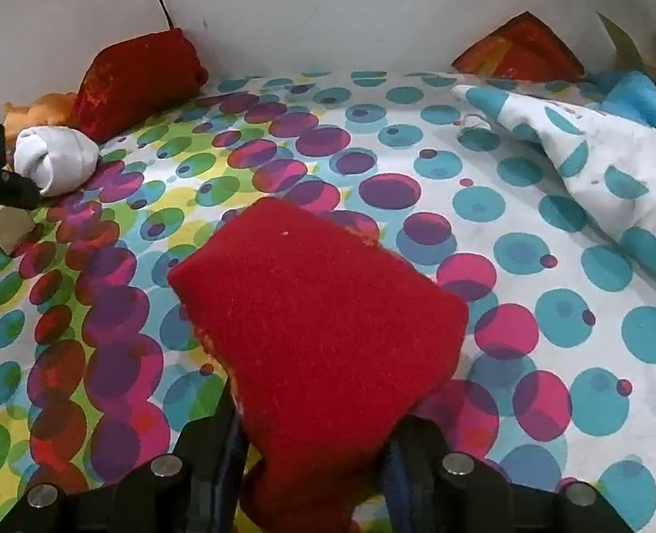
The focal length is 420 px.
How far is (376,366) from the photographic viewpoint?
0.295 ft

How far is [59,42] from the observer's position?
0.943ft

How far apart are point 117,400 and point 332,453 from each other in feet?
0.32

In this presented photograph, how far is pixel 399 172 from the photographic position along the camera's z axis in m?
0.20

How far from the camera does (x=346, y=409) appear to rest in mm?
85

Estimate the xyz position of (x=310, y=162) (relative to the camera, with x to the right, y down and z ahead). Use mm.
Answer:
(-9, -54, 214)

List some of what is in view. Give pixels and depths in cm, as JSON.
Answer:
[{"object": "white sock", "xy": [57, 160], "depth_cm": 21.6}]

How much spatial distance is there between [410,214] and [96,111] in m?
0.23

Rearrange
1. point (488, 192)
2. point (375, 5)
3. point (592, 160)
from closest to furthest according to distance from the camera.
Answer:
point (592, 160) < point (488, 192) < point (375, 5)

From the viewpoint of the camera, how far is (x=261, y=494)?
85 mm

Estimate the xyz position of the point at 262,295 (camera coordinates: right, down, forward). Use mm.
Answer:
(-15, 7, 97)

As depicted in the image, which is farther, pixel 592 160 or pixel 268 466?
pixel 592 160

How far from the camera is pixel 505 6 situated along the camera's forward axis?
22.4 centimetres

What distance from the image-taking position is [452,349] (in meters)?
0.10

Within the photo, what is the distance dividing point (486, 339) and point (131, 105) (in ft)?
0.90

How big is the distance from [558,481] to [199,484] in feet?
0.32

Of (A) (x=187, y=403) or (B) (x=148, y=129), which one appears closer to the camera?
(A) (x=187, y=403)

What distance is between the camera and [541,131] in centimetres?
15.4
